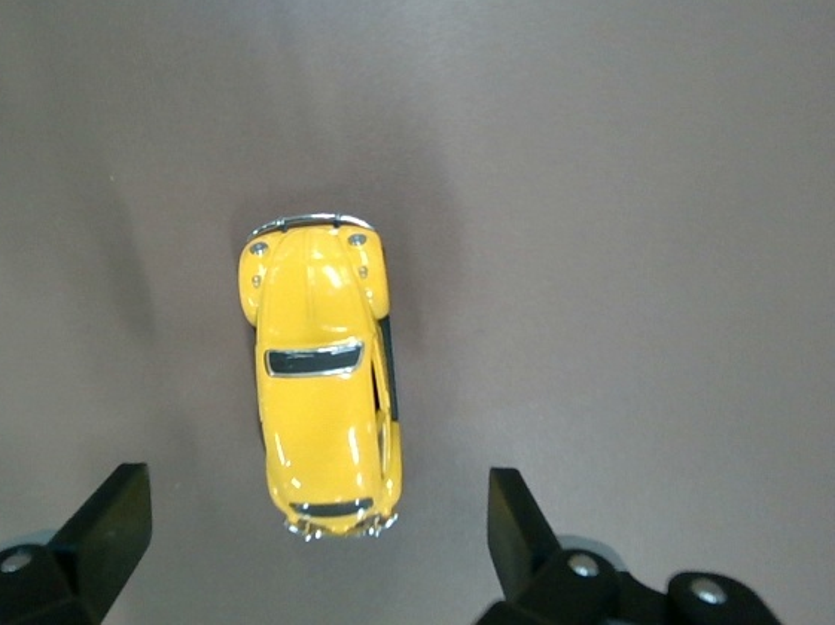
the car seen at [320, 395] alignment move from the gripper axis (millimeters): 1 left, 23 up
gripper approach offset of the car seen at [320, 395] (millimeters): 7
